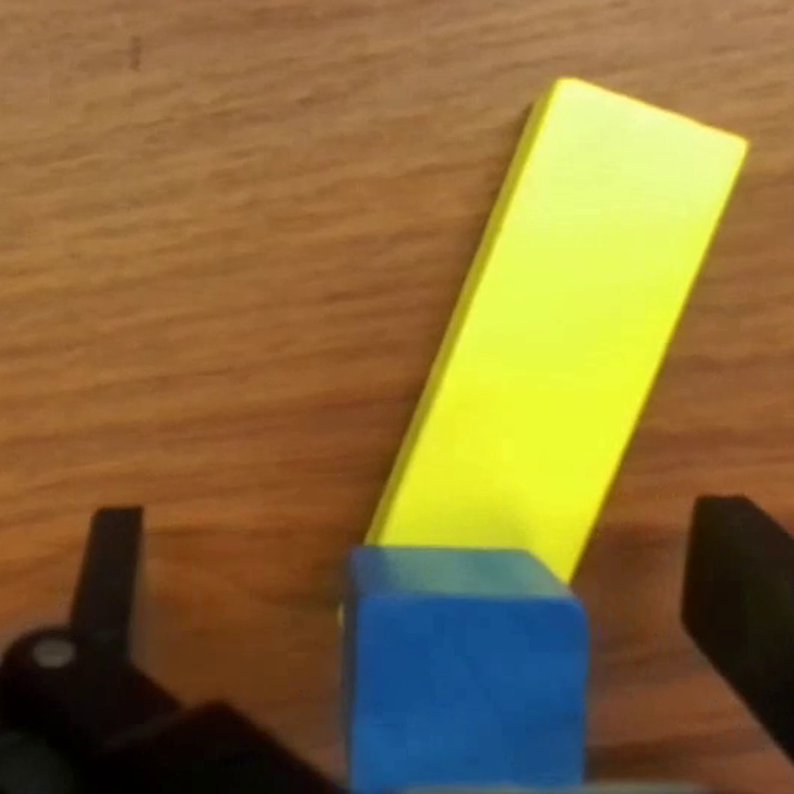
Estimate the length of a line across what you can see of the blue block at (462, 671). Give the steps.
Real size ≈ 3.2 cm
Endpoints: (344, 671), (587, 671)
Size in the image = 587 - 344 = 243 px
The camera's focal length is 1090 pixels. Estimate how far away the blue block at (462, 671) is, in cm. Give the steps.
Depth = focal length · real size / size in the image = 1090 · 3.2 / 243 = 14.4 cm
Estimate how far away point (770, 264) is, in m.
0.181
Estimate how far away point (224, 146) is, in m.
0.184
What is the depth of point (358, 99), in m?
0.182
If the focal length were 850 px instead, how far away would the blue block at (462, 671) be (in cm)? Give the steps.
Depth = focal length · real size / size in the image = 850 · 3.2 / 243 = 11.2 cm
